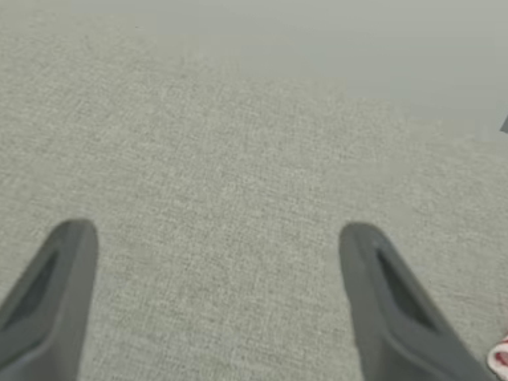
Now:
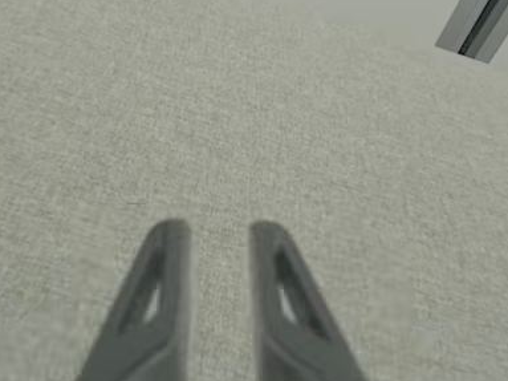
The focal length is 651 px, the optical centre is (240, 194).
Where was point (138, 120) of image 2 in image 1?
[248, 222]
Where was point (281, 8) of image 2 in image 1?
[365, 105]
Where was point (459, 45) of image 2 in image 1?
out of view
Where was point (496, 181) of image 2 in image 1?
out of view
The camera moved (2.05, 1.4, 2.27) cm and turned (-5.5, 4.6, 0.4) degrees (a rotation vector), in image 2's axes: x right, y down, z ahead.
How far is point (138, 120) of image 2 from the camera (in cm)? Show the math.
In image 1: (248, 222)
Lens distortion: small
Without the rotation = (248, 222) rotated by (5.5, -4.6, -0.4) degrees = (196, 160)
Parallax in x = 196 - 138 = 58 px
Pixels from centre = 196 - 240 = -44 px
Depth = (focal length · move right - pixels from centre · move ahead) / parallax = (651 · 2.05 - (-44) · 2.27) / 58 = (1334.55 - (-99.88)) / 58 = 1434.43 / 58 = 24.7 cm
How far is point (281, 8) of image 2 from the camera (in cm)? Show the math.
In image 1: (365, 105)
Lens distortion: small
Without the rotation = (365, 105) rotated by (5.5, -4.6, -0.4) degrees = (312, 41)
Parallax in y = 41 - 8 = 33 px
Pixels from centre = 41 - 194 = -153 px
Depth = (focal length · move down - pixels from centre · move ahead) / parallax = (651 · 1.4 - (-153) · 2.27) / 33 = (911.4 - (-347.31)) / 33 = 1258.71 / 33 = 38.1 cm
